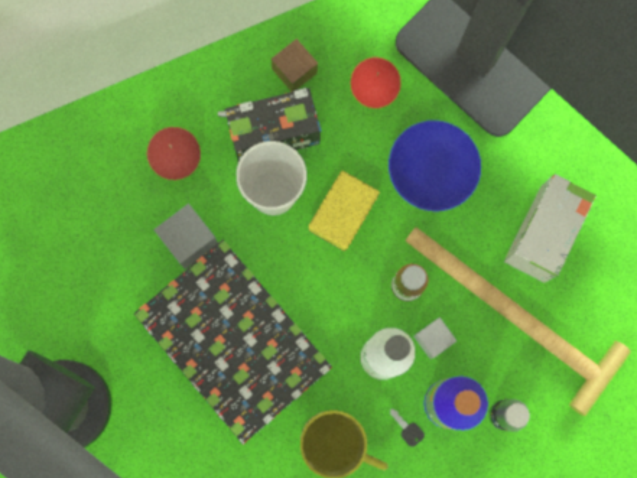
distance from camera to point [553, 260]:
5 feet
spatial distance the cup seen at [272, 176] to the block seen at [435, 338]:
1 foot
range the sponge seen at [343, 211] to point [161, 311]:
1 foot
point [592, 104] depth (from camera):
4 feet
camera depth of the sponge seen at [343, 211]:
5 feet
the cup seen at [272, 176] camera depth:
5 feet
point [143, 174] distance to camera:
5 feet
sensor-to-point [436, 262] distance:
5 feet
